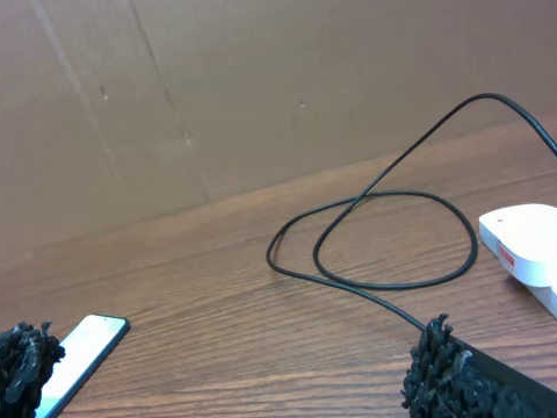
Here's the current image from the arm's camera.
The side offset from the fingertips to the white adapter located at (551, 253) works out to 8.4 in right.
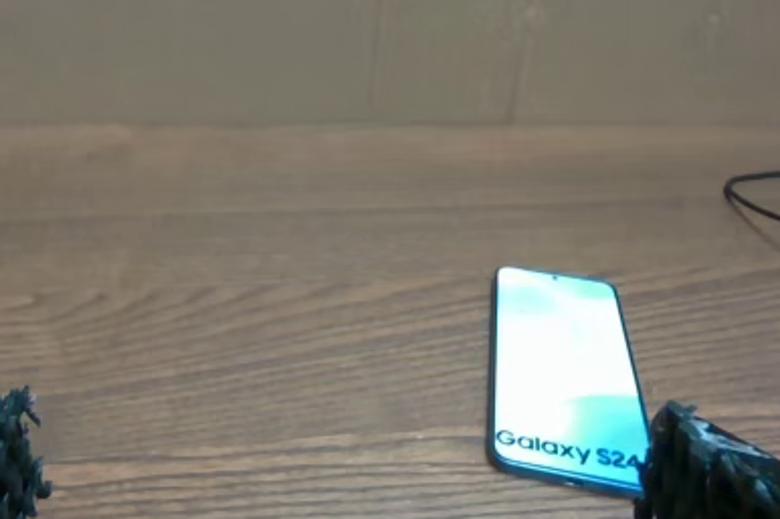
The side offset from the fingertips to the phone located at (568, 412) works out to 4.2 in right.
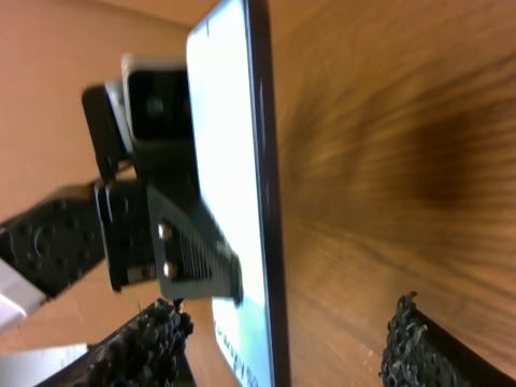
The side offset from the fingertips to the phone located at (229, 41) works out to 0.8 in left.
